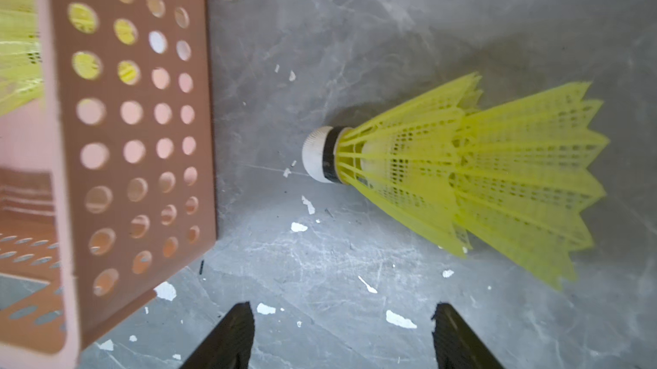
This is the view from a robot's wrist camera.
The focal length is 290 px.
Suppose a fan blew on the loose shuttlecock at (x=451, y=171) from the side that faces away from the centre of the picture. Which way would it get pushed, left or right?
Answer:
left
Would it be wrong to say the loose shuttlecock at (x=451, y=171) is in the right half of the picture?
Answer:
no
